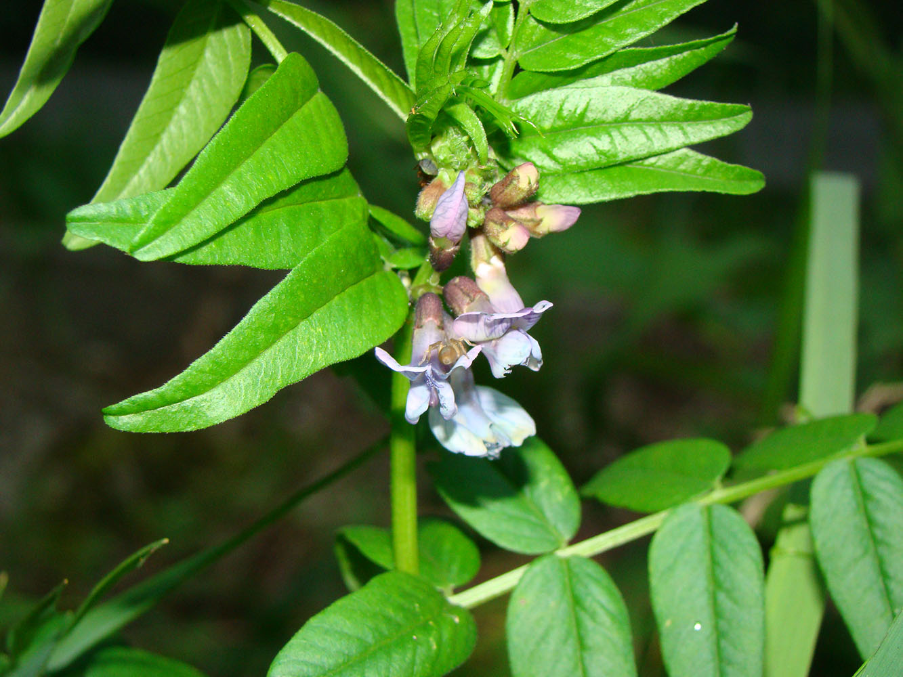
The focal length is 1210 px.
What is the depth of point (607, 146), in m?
0.112
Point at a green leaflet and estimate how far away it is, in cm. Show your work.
Pixel: (280, 338)
Edge pixels: (114, 427), (388, 273)
Span in the image = √((388 - 114)² + (427 - 273)²) = 314 px
True span ≈ 2.6 cm
Distance = focal length × true span / span in the image = 1210 × 2.6 / 314 = 10.0 cm
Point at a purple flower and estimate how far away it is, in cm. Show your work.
Pixel: (431, 361)
Edge pixels: (415, 422), (434, 294)
Span in the image = √((434 - 415)² + (422 - 294)²) = 129 px
True span ≈ 1.2 cm
Distance = focal length × true span / span in the image = 1210 × 1.2 / 129 = 11.3 cm
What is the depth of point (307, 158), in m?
0.103
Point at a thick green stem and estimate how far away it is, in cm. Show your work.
Pixel: (404, 466)
Edge pixels: (407, 573), (409, 318)
Span in the image = √((409 - 407)² + (573 - 318)²) = 255 px
True span ≈ 2.5 cm
Distance = focal length × true span / span in the image = 1210 × 2.5 / 255 = 11.9 cm
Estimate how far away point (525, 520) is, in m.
0.137
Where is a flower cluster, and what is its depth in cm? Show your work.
Pixel: (476, 311)
Edge pixels: (460, 452), (511, 170)
Span in the image = √((511 - 460)² + (452 - 170)²) = 287 px
True span ≈ 2.6 cm
Distance = focal length × true span / span in the image = 1210 × 2.6 / 287 = 11.0 cm
